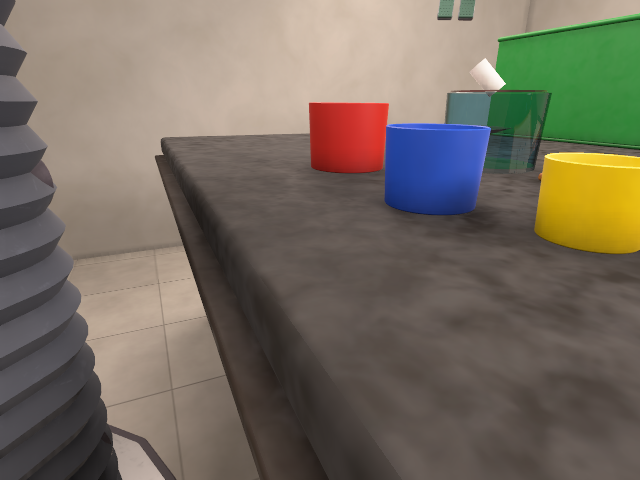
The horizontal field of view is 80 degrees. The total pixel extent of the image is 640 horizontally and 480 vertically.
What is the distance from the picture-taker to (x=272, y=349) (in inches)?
9.86

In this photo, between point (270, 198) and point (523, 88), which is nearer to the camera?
point (270, 198)

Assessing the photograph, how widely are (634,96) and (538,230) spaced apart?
1.06 meters

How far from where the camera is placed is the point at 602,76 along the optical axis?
1.15m

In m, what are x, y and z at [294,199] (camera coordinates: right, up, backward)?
(-0.034, 0.054, -0.508)

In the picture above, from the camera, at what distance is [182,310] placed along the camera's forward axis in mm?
1632

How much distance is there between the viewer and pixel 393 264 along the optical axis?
307 millimetres

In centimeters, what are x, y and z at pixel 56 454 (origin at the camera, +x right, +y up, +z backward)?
(-25.2, -20.5, -36.6)

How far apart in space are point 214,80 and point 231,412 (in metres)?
1.77

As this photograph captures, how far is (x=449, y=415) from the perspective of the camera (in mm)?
159

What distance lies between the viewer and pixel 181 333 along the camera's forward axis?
1471mm

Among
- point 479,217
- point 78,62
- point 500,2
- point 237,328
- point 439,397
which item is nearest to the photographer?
point 439,397

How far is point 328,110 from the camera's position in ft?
2.18

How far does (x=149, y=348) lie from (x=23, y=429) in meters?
1.15

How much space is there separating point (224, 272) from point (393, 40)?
2.57m

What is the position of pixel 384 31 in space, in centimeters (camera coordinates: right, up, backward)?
(41.5, 134.3, -246.4)

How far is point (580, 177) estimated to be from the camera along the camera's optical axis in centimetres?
32.1

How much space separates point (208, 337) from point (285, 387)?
130.9 centimetres

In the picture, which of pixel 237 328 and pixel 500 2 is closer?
pixel 237 328

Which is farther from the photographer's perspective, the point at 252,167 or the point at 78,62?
the point at 78,62

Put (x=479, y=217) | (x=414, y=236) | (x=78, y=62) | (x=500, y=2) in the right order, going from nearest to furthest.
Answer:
1. (x=414, y=236)
2. (x=479, y=217)
3. (x=78, y=62)
4. (x=500, y=2)

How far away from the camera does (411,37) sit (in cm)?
255.5

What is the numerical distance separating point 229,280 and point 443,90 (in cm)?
284.5
